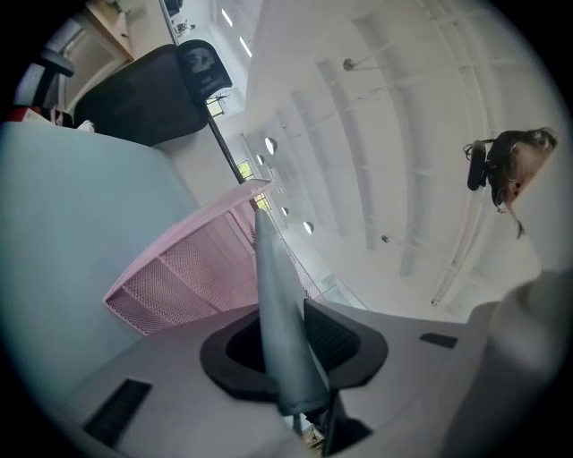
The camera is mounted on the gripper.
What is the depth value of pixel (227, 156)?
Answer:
Along the camera's viewing axis, pixel (227, 156) is 22.3 inches out.
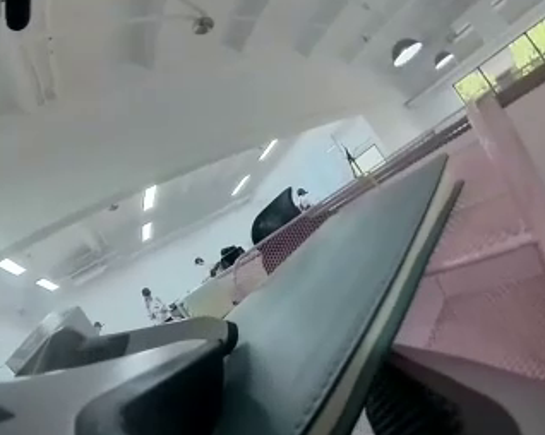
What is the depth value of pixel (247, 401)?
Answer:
Along the camera's viewing axis, pixel (247, 401) is 3.2 inches out.
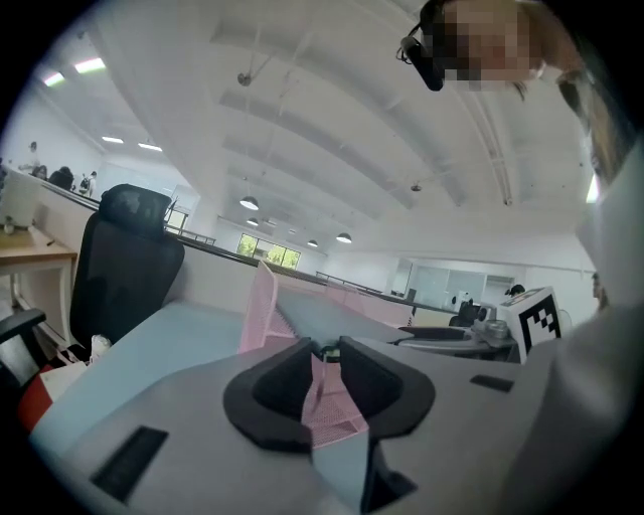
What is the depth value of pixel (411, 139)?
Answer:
Along the camera's viewing axis, pixel (411, 139) is 77.4 inches out.
